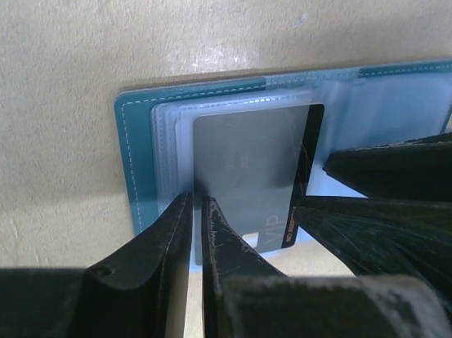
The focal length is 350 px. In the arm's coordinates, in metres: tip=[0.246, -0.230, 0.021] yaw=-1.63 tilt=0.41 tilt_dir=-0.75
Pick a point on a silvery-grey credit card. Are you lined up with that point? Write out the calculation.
Silvery-grey credit card: pixel (248, 158)
Going straight down, the gripper lands at: (189, 183)
Error right in the picture: about 0.024 m
Error up in the picture: about 0.015 m
Picture right, in the arm's axes = (cos(yaw), sin(yaw)) = (cos(-1.63), sin(-1.63)) = (-0.059, -0.998)
Picture up, in the arm's axes = (-sin(yaw), cos(yaw)) = (0.998, -0.059)
Move = error right * picture right + error up * picture up = 0.024 * (-0.059, -0.998) + 0.015 * (0.998, -0.059) = (0.014, -0.025) m
New position = tip + move = (0.246, -0.230) + (0.014, -0.025) = (0.260, -0.255) m
Distance to move = sqrt(0.014^2 + (-0.025)^2) = 0.029 m
Lined up (within 0.02 m)? 0.029 >= 0.02, so no
